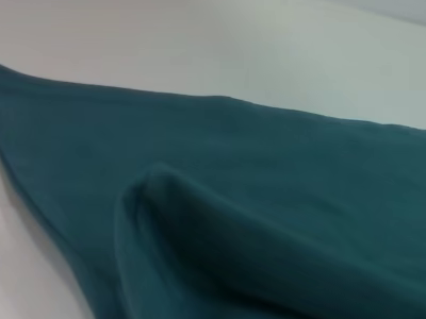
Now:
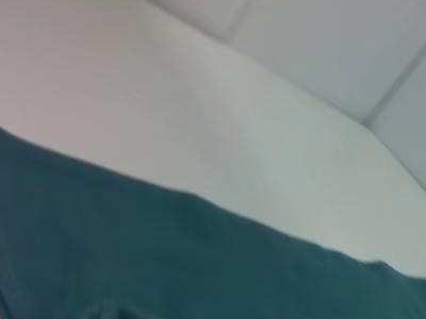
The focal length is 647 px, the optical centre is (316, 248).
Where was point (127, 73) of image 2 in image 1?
[180, 64]
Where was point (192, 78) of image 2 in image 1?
[259, 45]
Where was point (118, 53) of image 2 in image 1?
[167, 42]
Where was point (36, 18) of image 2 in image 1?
[63, 30]
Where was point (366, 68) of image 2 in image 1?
out of view
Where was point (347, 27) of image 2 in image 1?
out of view
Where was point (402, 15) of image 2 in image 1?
out of view
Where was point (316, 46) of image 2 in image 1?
out of view
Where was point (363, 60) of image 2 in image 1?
out of view
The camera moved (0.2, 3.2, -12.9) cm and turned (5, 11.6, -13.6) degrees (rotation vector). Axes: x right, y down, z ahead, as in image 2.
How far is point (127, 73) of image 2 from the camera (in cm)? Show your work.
Match in image 1: (180, 64)
Lens distortion: small
Corrected for the turn = (180, 64) rotated by (-5, -11.6, 13.6) degrees = (85, 71)
Disparity in x = 85 - 127 = -42 px
Pixels from centre = 85 - 316 = -231 px
Depth = (focal length * move right - pixels from centre * move ahead) / disparity = (647 * 0.2 - (-231) * (-12.9)) / (-42) = (129.4 - 2979.9) / (-42) = -2850.5 / (-42) = 67.9 cm
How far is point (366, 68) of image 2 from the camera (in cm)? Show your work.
Match in image 1: out of view, so can't triangulate
Depth by eye ~ 127.5 cm
